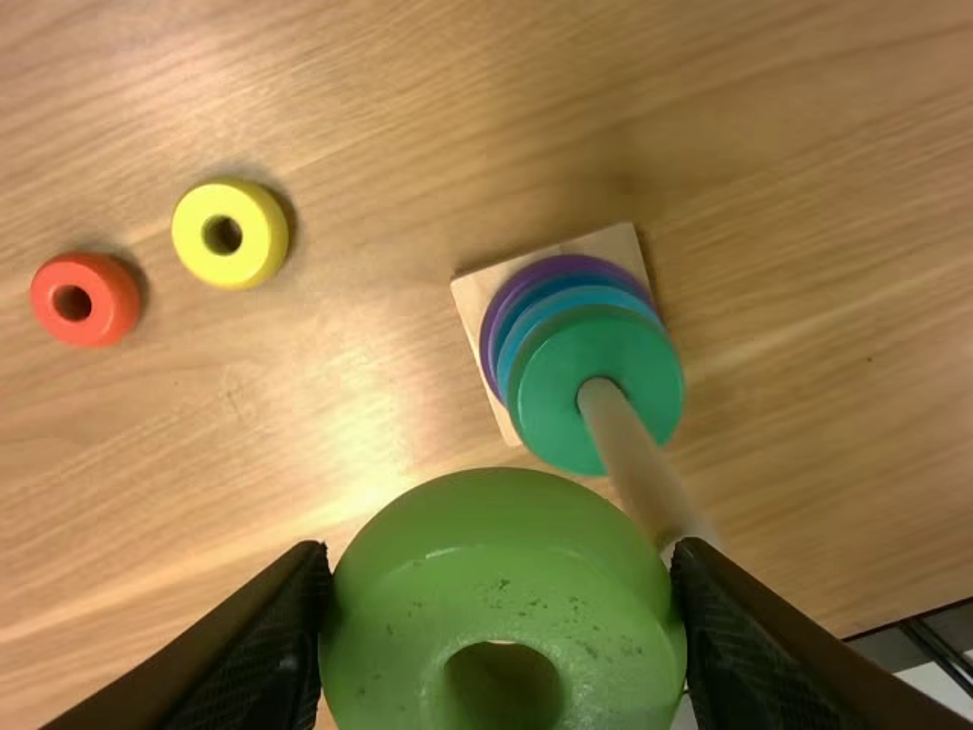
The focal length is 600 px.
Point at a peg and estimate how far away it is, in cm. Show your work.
Pixel: (628, 441)
Opposite edges: (614, 489), (663, 458)
Span in the image = sqrt((663 - 614)**2 + (489 - 458)**2) = 58 px
Real span ~ 1.3 cm
Distance from the camera = focal length * real span / span in the image = 600 * 1.3 / 58 = 13.4 cm
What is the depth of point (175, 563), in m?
0.32
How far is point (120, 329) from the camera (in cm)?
26.9
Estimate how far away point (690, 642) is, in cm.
8.2
